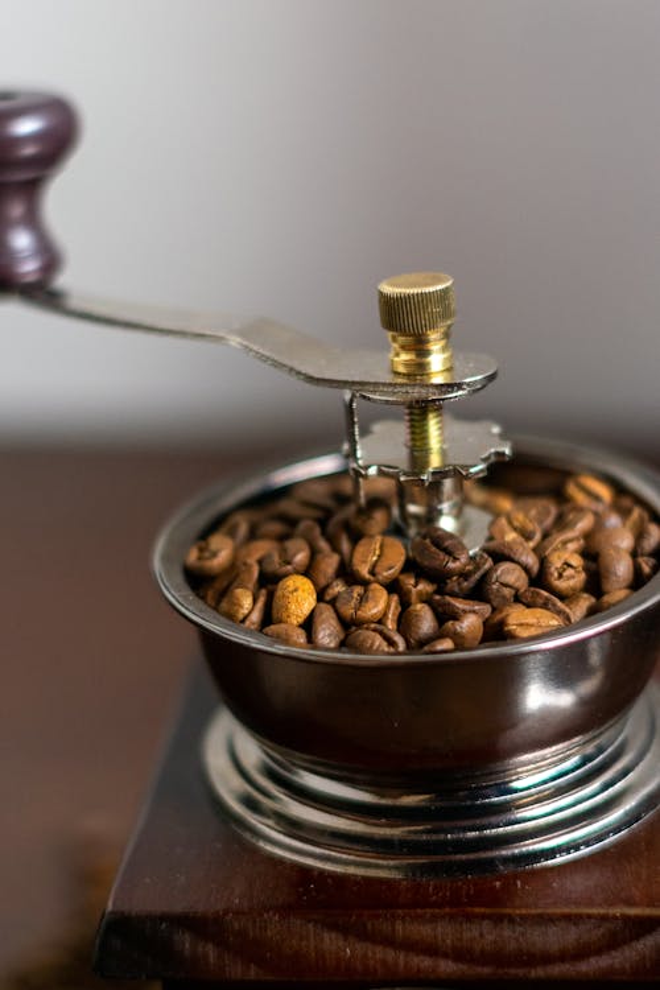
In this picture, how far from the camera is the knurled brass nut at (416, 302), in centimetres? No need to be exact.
In this image, the depth of the knurled brass nut at (416, 302) is roughly 36 cm.
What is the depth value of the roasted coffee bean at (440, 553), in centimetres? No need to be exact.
In this image, the depth of the roasted coffee bean at (440, 553) is roughly 36 cm.
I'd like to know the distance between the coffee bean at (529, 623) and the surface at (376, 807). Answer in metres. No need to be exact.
As the crow flies, the coffee bean at (529, 623) to the surface at (376, 807) is 0.04 m.
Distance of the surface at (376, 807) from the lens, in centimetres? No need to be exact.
In this image, the depth of the surface at (376, 807) is roughly 36 cm.
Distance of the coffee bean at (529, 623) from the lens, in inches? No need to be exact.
The range from the camera to the coffee bean at (529, 623) is 14 in.
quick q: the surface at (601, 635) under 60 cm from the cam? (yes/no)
Yes.
